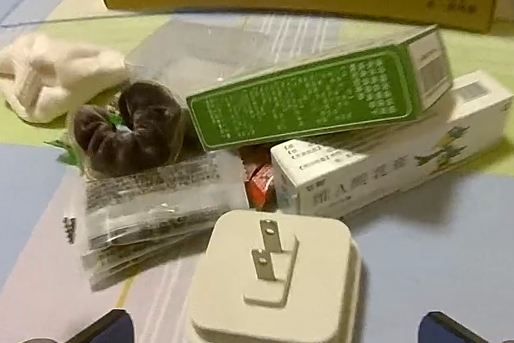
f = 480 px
To move the dark scrunchie off the picture by the shortest route, should it be slid left or right? left
If a divider is placed between the white plug adapter and the dark scrunchie, on which side of it in the image does the white plug adapter end up, right or left? right
Suppose the gripper picks items starting from the bottom of the frame and working up. Which of the dark scrunchie or the white plug adapter does it pick first? the white plug adapter
